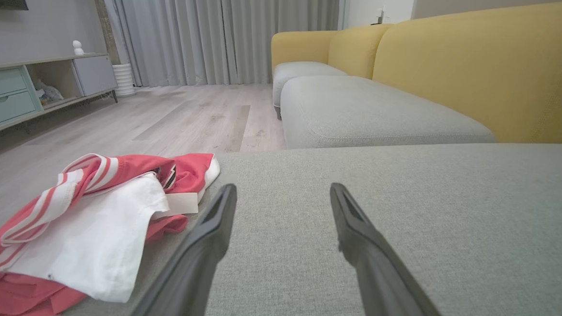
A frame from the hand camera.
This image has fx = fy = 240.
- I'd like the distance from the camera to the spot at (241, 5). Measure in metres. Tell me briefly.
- About 3.25 metres.
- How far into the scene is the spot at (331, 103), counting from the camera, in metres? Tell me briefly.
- Somewhere near 0.83 metres.
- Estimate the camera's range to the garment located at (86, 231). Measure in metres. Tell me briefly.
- 0.19 metres from the camera.
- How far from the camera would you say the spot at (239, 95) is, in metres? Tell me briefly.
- The depth is 2.81 metres.
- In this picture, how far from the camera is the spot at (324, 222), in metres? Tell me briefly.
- It's about 0.25 metres away.
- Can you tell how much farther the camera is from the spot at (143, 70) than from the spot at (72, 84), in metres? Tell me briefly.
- My estimate is 1.44 metres.
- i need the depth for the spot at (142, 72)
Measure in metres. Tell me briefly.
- Approximately 3.51 metres.
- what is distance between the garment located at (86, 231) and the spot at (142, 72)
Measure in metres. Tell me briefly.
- roughly 4.02 metres
